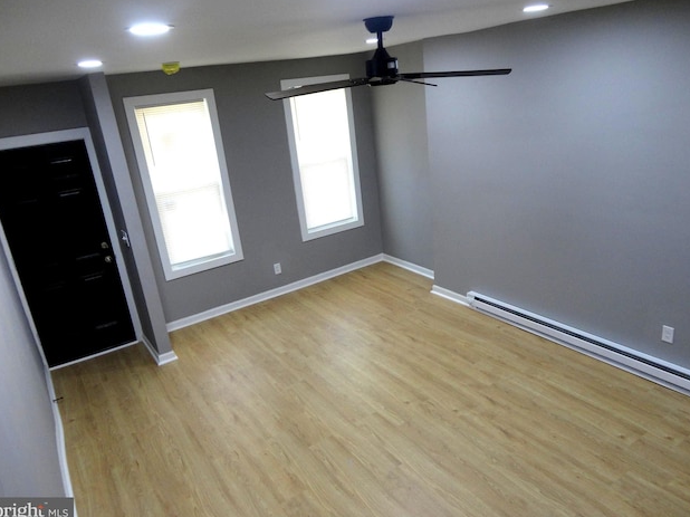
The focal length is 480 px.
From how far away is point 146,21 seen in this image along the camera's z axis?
1707mm

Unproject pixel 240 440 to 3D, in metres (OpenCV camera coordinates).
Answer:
(-0.70, 1.22, 3.24)

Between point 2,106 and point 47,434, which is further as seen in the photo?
point 2,106

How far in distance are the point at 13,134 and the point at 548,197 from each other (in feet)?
14.2

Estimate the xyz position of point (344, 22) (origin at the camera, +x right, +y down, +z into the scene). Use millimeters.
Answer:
(-3, -1191, 2442)

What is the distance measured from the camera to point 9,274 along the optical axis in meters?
3.91

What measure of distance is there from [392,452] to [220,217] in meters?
3.04

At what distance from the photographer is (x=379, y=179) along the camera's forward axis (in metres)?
5.80

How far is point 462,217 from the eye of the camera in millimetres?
4541

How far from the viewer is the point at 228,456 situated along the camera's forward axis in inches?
122

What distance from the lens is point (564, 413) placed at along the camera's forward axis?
3.13 metres

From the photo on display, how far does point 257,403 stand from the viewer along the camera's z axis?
3613 mm

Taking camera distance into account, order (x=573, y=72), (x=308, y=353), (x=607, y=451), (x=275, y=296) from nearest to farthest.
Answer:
(x=607, y=451)
(x=573, y=72)
(x=308, y=353)
(x=275, y=296)

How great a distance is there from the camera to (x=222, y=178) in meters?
4.85

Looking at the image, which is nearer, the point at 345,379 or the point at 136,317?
the point at 345,379

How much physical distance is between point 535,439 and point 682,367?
3.78ft

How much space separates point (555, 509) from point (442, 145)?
122 inches

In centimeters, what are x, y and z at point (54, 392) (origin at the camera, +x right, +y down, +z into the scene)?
(-242, 112, 403)

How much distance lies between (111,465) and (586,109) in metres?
3.96

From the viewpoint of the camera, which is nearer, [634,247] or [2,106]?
[634,247]

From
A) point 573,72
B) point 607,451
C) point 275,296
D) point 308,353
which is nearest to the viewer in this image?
point 607,451

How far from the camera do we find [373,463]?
9.52ft

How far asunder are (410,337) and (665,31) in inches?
111
